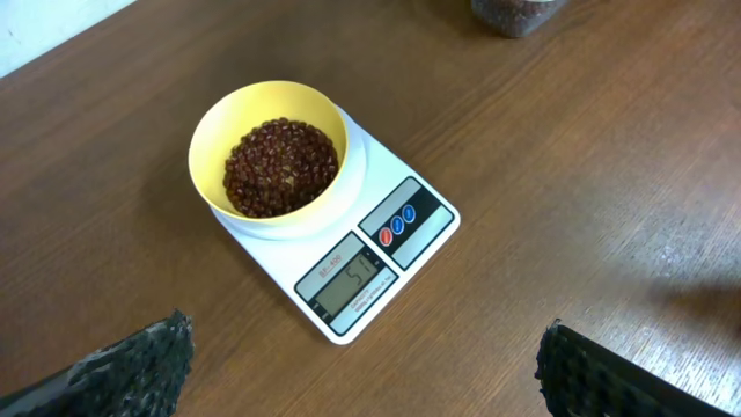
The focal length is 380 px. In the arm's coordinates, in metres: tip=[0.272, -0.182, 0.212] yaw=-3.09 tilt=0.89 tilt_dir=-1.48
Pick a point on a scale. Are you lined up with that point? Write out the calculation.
Scale: pixel (408, 220)
Going straight down, the gripper lands at: (381, 368)
Gap right in the picture ≈ 0.023 m
Gap up in the picture ≈ 0.118 m
Picture right, in the arm's axes = (cos(yaw), sin(yaw)) = (cos(-3.09), sin(-3.09)) = (-0.999, -0.052)
Picture up, in the arm's axes = (-sin(yaw), cos(yaw)) = (0.052, -0.999)
Move = gap right × picture right + gap up × picture up = 0.023 × (-0.999, -0.052) + 0.118 × (0.052, -0.999) = (-0.017, -0.119) m
Goal = tip + move = (0.272, -0.182) + (-0.017, -0.119) = (0.255, -0.301) m
Length of the move = √((-0.017)² + (-0.119)²) = 0.120 m
Lined up (within 0.02 m)? 0.120 ≥ 0.02, so no
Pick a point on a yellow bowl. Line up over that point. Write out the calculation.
Yellow bowl: pixel (214, 122)
Going straight down, the gripper lands at: (381, 368)
Gap right in the picture ≈ -0.131 m
Gap up in the picture ≈ 0.177 m
Picture right, in the arm's axes = (cos(yaw), sin(yaw)) = (cos(-3.09), sin(-3.09)) = (-0.999, -0.052)
Picture up, in the arm's axes = (-sin(yaw), cos(yaw)) = (0.052, -0.999)
Move = gap right × picture right + gap up × picture up = -0.131 × (-0.999, -0.052) + 0.177 × (0.052, -0.999) = (0.140, -0.170) m
Goal = tip + move = (0.272, -0.182) + (0.140, -0.170) = (0.412, -0.352) m
Length of the move = √(0.140² + (-0.170)²) = 0.220 m
Lined up before the move (within 0.02 m)? 0.220 ≥ 0.02, so no
